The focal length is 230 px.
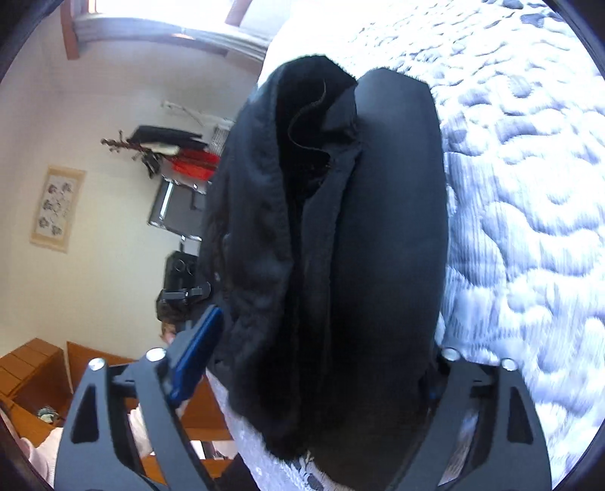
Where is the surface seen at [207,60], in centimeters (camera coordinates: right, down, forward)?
(-90.1, -175.2, 149.8)

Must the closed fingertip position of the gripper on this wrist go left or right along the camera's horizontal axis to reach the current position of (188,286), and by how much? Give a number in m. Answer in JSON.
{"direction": "left", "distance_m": 0.176}

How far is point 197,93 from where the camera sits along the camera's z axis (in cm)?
188.5

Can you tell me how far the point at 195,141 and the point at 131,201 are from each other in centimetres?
102.9

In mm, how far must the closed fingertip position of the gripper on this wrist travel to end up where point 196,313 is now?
252

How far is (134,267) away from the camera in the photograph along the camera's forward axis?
2.05 m

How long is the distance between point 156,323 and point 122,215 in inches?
50.40

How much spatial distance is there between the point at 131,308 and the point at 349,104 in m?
2.85

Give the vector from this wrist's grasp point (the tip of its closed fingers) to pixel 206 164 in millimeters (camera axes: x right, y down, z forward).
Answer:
(-950, -849, 1880)

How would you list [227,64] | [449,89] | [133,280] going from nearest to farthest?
[449,89] < [227,64] < [133,280]

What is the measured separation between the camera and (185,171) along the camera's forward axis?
1938 mm

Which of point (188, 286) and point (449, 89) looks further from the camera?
point (188, 286)

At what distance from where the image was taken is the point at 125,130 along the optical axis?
1.79 meters

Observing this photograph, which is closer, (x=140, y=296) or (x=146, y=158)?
(x=146, y=158)

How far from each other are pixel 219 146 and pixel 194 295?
230.9 centimetres

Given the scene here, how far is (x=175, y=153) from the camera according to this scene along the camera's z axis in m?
1.72

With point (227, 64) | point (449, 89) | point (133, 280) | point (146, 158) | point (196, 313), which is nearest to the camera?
point (449, 89)

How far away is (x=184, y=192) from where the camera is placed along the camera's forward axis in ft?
5.83

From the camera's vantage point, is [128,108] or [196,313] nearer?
[196,313]

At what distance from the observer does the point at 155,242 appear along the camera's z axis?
215.8cm

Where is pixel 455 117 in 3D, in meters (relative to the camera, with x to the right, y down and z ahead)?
(0.077, -0.067, 0.086)

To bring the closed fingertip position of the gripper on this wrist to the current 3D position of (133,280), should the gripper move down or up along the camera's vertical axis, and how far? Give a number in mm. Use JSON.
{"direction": "down", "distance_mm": 327}

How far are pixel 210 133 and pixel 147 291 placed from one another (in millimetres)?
1873

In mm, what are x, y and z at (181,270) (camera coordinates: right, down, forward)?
(-183, 33, 313)

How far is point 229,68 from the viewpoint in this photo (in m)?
1.62

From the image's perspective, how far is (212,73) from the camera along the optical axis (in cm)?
165.7
